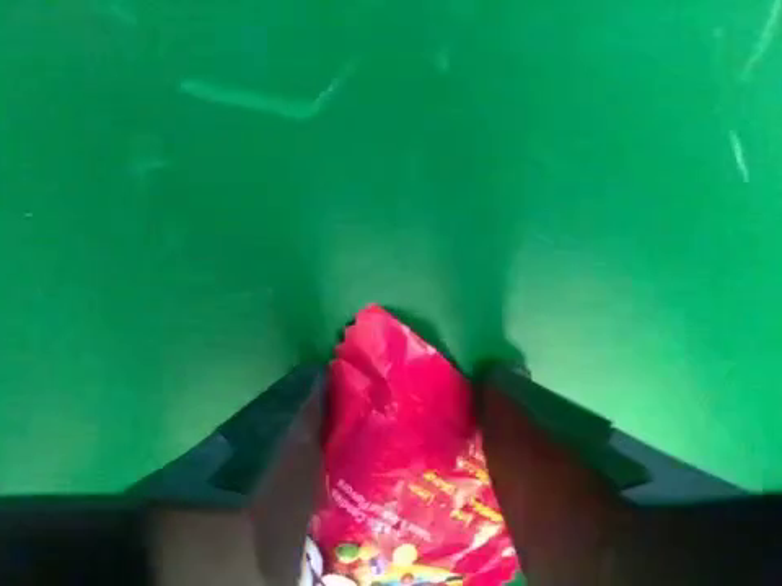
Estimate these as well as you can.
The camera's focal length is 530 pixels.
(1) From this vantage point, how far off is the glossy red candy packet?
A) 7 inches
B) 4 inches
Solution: B
